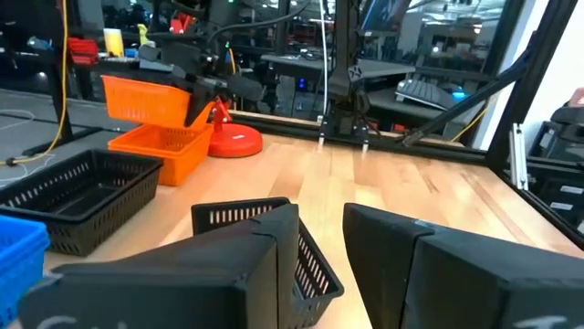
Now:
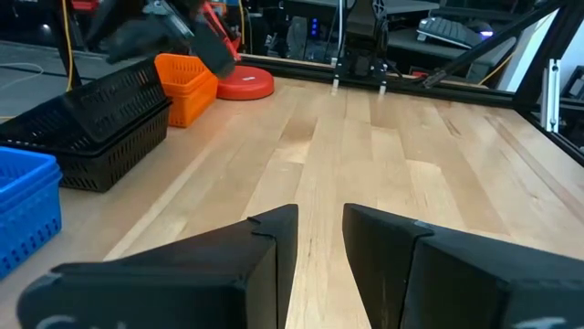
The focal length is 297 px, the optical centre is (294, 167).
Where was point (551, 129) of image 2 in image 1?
[522, 187]
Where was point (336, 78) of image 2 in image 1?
[321, 136]
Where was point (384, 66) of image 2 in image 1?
[366, 125]
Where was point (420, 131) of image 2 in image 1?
[401, 189]
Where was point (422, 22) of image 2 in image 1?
[400, 84]
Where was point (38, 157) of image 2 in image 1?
[29, 225]
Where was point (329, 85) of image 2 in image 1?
[315, 143]
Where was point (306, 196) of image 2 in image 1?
hidden
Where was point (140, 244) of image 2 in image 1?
hidden
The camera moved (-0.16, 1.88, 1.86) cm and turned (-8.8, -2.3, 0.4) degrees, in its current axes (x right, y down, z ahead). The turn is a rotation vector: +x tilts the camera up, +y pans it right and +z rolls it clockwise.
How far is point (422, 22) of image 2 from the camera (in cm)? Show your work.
Same point in image 1: (400, 84)
Lens distortion: small
With the camera's turn undone = (400, 84) rotated by (8.8, 2.3, -0.4) degrees = (420, 30)
Disparity in y = 30 - 22 = 8 px, too small to triangulate
Depth by eye ~ 93.0 cm
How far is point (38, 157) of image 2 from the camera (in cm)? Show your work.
Same point in image 1: (29, 225)
Lens distortion: small
With the camera's turn undone = (29, 225) rotated by (8.8, 2.3, -0.4) degrees = (54, 179)
Disparity in y = 179 - 157 = 22 px
Pixels from centre = 179 - 167 = 12 px
Depth = (focal length * move down - pixels from centre * move ahead) / disparity = (297 * 1.88 - 12 * 1.86) / 22 = (558.36 - 22.32) / 22 = 536.04 / 22 = 24.4 cm
